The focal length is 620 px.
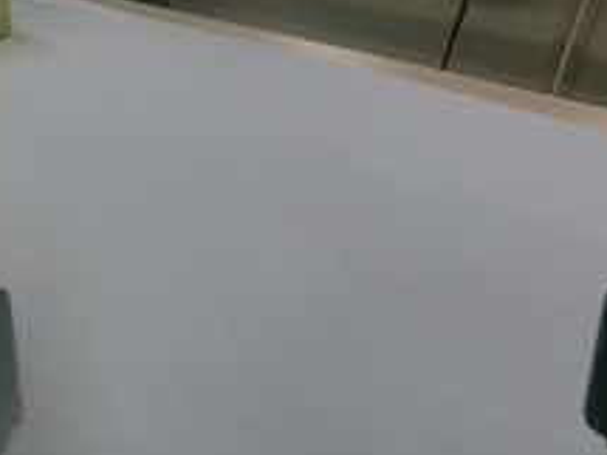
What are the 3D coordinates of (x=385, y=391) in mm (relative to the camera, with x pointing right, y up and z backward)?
(26, -52, -195)

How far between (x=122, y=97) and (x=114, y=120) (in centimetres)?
3.6

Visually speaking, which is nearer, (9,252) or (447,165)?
(9,252)

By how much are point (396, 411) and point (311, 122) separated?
8.54 inches

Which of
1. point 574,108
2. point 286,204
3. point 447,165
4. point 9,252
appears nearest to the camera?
point 9,252

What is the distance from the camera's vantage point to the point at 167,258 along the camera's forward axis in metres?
0.24

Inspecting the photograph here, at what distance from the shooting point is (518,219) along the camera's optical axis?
0.29 meters

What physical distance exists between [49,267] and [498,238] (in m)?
0.19

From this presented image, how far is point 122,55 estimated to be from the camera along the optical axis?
1.477ft

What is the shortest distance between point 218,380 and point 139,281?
58 mm

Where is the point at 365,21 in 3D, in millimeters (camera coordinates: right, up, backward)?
(146, 496, -1540)

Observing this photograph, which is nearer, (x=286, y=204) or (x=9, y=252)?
(x=9, y=252)

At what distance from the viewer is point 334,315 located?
223mm

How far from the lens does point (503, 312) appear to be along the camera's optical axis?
0.23m

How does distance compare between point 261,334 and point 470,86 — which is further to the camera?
point 470,86

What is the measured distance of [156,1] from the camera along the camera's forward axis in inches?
54.08

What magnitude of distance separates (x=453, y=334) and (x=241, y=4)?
1582 millimetres

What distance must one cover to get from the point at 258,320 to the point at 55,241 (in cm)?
9.4

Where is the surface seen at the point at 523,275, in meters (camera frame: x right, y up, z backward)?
(0.088, -0.020, -0.255)

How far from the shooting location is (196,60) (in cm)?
44.8

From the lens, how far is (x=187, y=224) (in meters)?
0.26

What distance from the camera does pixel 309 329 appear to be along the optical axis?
21.5 centimetres

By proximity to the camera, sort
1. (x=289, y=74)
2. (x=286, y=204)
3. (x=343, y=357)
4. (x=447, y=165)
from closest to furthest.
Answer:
1. (x=343, y=357)
2. (x=286, y=204)
3. (x=447, y=165)
4. (x=289, y=74)
